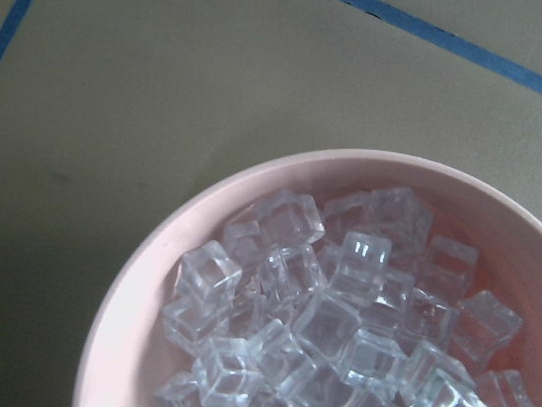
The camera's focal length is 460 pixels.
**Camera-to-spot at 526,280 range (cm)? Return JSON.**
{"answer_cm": 18.9}

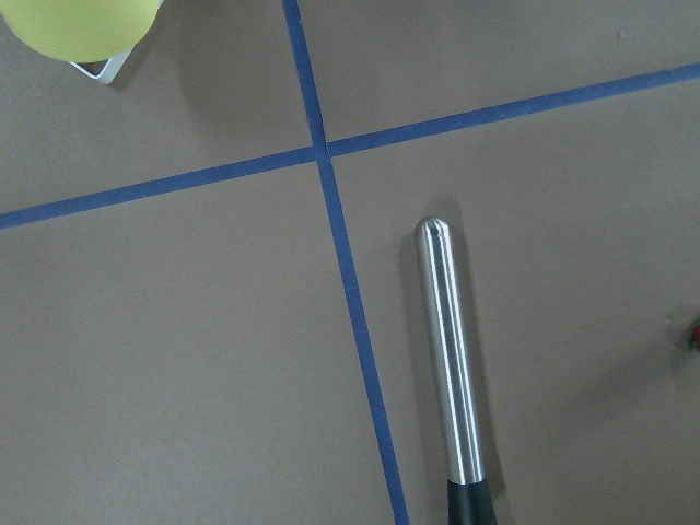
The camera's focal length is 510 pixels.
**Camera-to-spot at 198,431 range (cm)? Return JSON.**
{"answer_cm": 35.1}

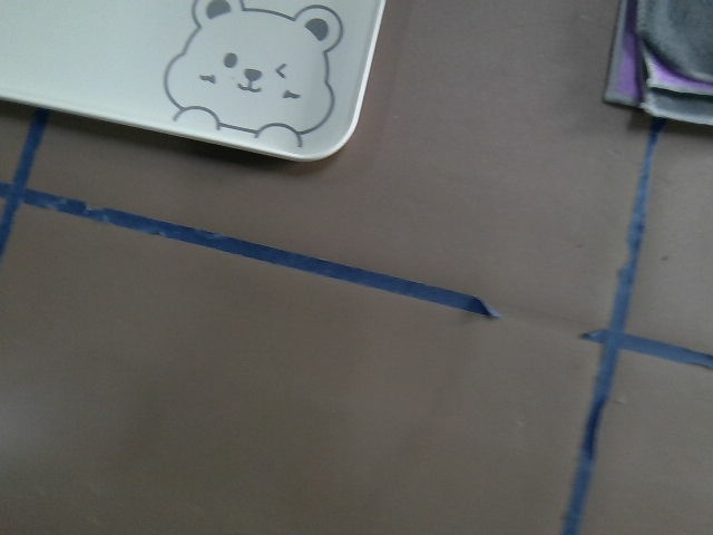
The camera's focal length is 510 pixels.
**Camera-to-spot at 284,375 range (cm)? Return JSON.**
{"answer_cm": 32.2}

